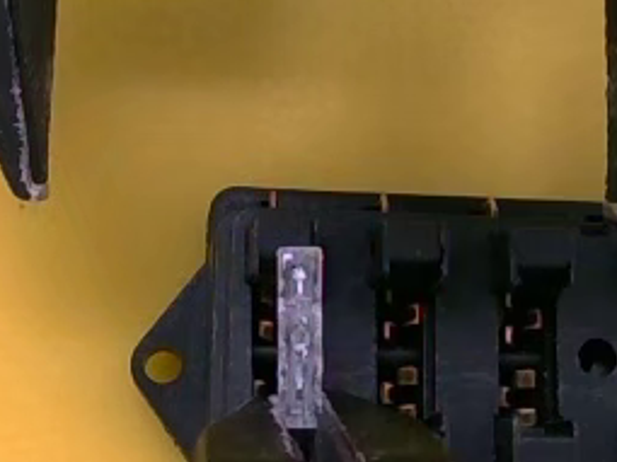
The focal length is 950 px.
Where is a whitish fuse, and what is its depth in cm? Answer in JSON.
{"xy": [298, 332], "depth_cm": 10.3}
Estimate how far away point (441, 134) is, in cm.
13.3
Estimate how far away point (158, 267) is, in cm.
12.9
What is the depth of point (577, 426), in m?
0.099
